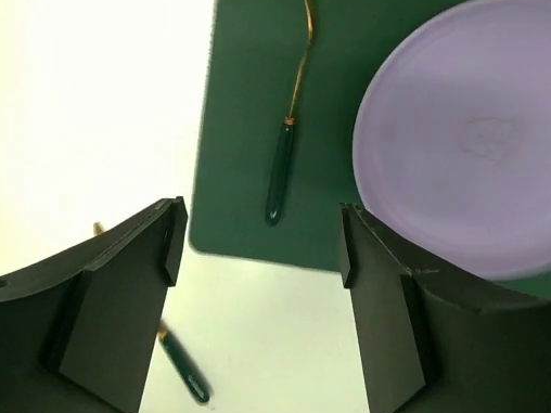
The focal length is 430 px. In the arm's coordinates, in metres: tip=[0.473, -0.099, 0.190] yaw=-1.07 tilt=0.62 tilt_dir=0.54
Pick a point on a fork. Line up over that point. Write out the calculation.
Fork: pixel (292, 116)
Going straight down, the gripper lands at: (275, 125)
Offset right in the image ≈ 0.013 m
Offset up in the image ≈ 0.007 m
Image right, in the arm's axes = (cos(yaw), sin(yaw)) = (cos(-1.07), sin(-1.07)) = (0.480, -0.877)
Image up, in the arm's axes = (-sin(yaw), cos(yaw)) = (0.877, 0.480)
Move = offset right · image right + offset up · image up = 0.013 · (0.480, -0.877) + 0.007 · (0.877, 0.480) = (0.012, -0.008) m
New position = tip + move = (0.473, -0.099) + (0.012, -0.008) = (0.485, -0.107) m
Length of the move = √(0.012² + (-0.008)²) = 0.014 m
Lined up before the move (within 0.02 m)? 0.014 < 0.02, so yes
